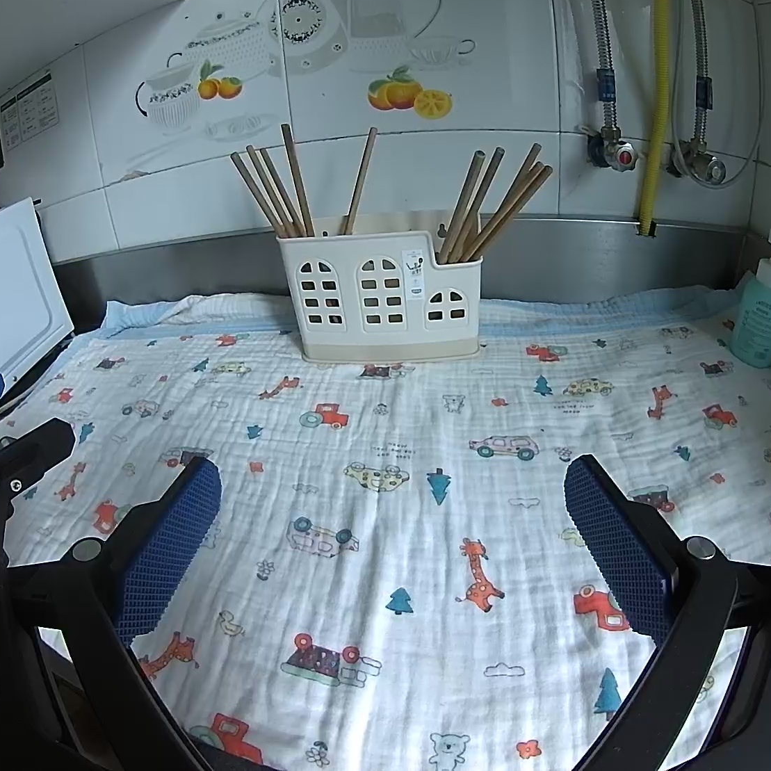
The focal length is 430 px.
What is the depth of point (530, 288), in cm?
53.7
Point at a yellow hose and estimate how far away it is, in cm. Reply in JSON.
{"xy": [655, 144], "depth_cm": 42.0}
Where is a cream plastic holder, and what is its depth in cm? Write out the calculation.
Location: (373, 295)
Edge pixels: (291, 295), (479, 281)
Apparent span = sqrt((479 - 291)^2 + (295 - 281)^2) = 189 px
Physical span ≈ 18.8 cm
Depth = focal length * physical span / apparent span = 430 * 18.8 / 189 = 42.8 cm
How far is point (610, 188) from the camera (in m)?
0.480
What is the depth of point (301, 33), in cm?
41.7
